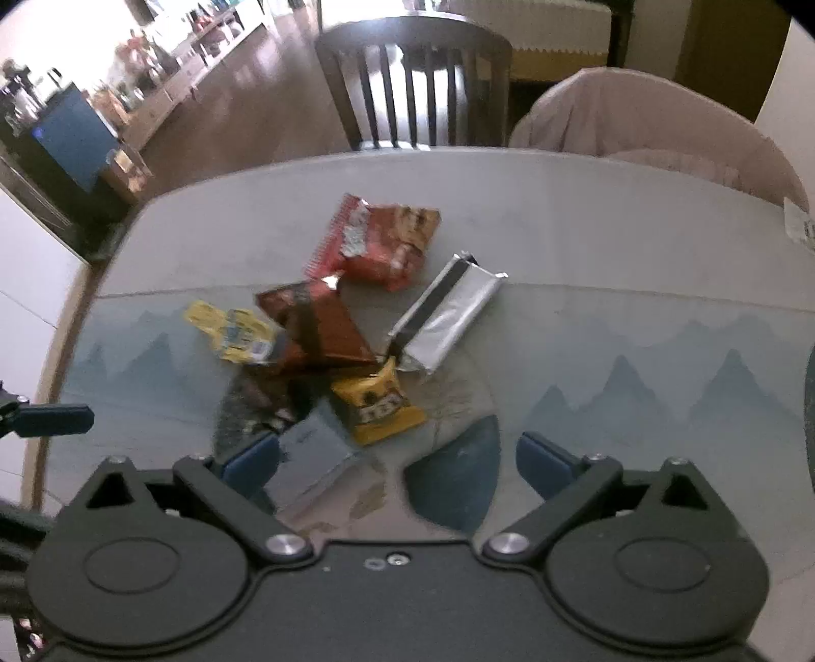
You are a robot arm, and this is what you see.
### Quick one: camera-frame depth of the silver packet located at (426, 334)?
Approximately 30.2 centimetres.

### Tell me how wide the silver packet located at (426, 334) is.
4.6 centimetres wide.

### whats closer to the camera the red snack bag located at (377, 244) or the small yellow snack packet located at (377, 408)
the small yellow snack packet

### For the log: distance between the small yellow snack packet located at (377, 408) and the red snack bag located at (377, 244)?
Estimated: 14.5 centimetres.

